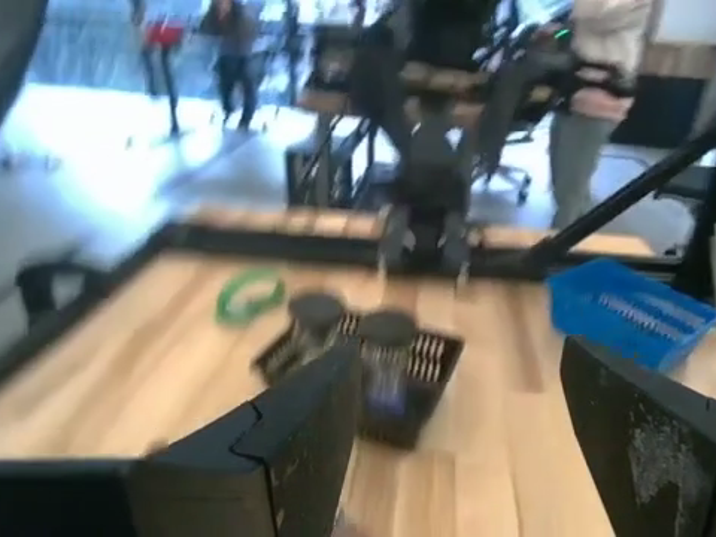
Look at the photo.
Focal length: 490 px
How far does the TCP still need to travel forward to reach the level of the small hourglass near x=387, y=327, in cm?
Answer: 23.6 cm
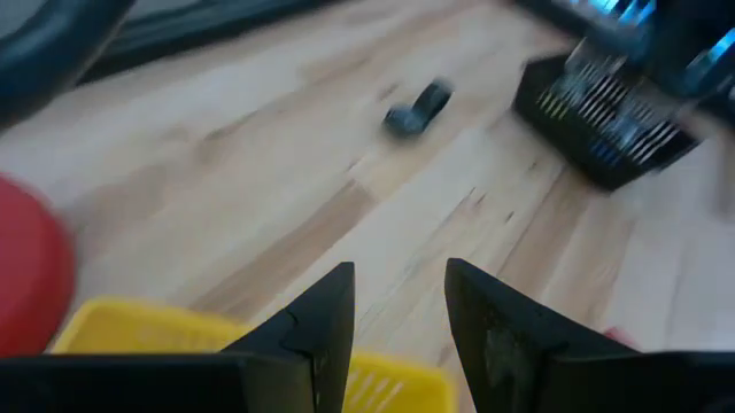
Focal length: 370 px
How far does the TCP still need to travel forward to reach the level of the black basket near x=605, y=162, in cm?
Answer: 22.9 cm
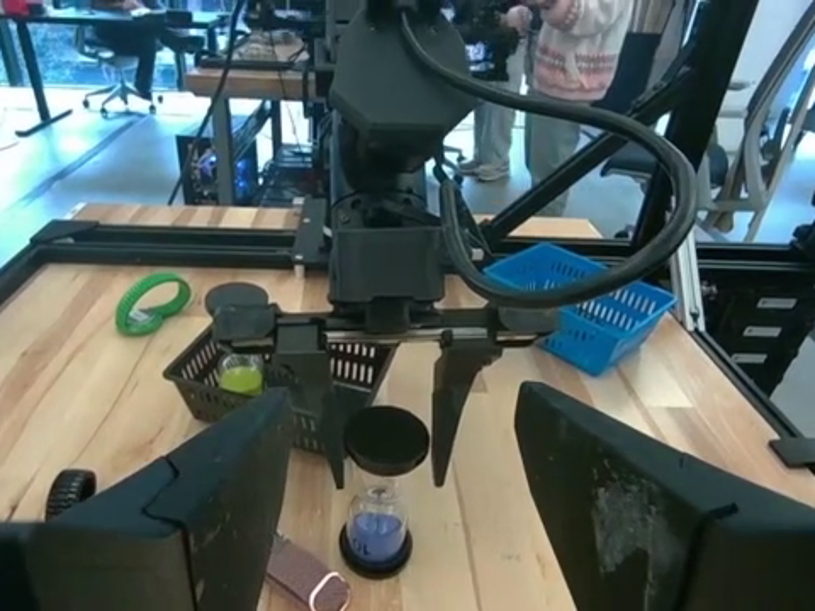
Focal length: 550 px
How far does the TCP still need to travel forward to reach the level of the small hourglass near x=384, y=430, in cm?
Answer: 16.0 cm
